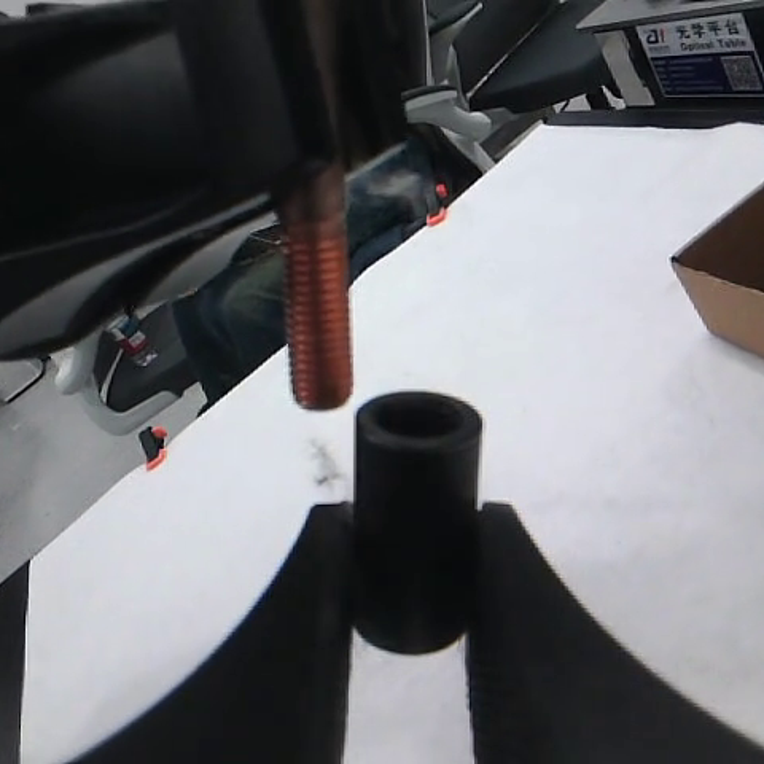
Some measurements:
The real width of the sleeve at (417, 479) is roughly 17 mm.
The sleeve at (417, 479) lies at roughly 100 mm from the camera.
